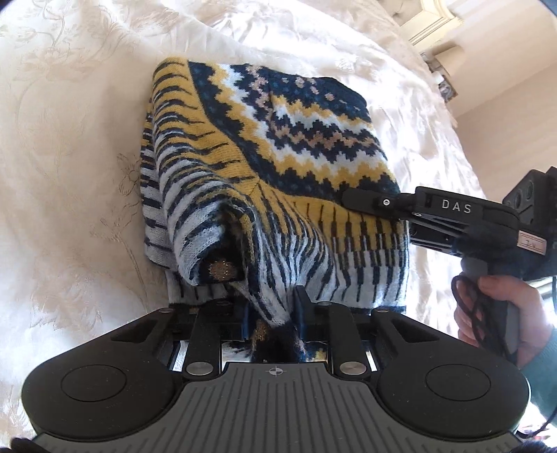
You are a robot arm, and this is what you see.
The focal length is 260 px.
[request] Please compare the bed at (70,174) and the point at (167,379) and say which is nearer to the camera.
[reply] The point at (167,379).
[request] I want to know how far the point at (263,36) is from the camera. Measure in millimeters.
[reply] About 278 mm.
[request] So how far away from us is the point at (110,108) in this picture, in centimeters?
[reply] About 14.4 cm.
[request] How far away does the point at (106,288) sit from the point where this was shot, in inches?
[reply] About 4.7 in.
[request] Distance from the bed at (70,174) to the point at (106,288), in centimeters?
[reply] About 7.4 cm.
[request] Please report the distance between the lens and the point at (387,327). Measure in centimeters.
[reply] About 8.0 cm.
